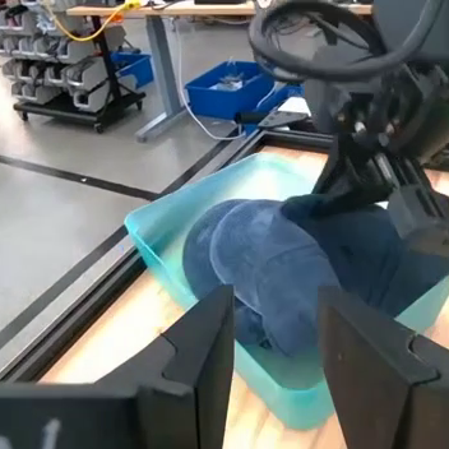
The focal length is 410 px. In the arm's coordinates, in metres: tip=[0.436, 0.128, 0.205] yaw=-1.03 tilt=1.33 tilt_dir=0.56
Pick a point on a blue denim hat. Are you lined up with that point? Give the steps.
Blue denim hat: pixel (262, 269)
Where the gripper would land, going straight down: below the picture
Offset right in the picture ~ -0.005 m
Offset up in the picture ~ 0.150 m
Picture right, in the arm's axes = (cos(yaw), sin(yaw)) = (cos(-1.03), sin(-1.03)) = (0.515, -0.857)
Picture up, in the arm's axes = (-sin(yaw), cos(yaw)) = (0.857, 0.515)
Move = offset right * picture right + offset up * picture up = -0.005 * (0.515, -0.857) + 0.150 * (0.857, 0.515) = (0.126, 0.082) m
Target = tip + move = (0.436, 0.128) + (0.126, 0.082) = (0.562, 0.210) m
Distance to move = sqrt(0.126**2 + 0.082**2) = 0.150 m
Lined up (within 0.02 m)? 0.150 >= 0.02, so no
